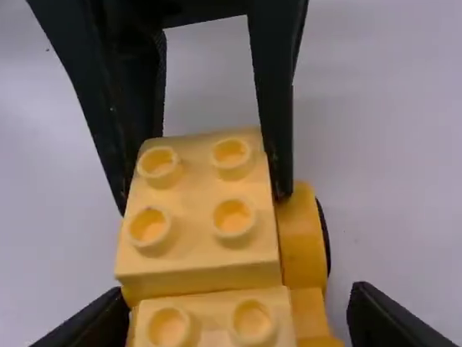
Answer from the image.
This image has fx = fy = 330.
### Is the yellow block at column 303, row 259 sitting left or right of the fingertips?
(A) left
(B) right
B

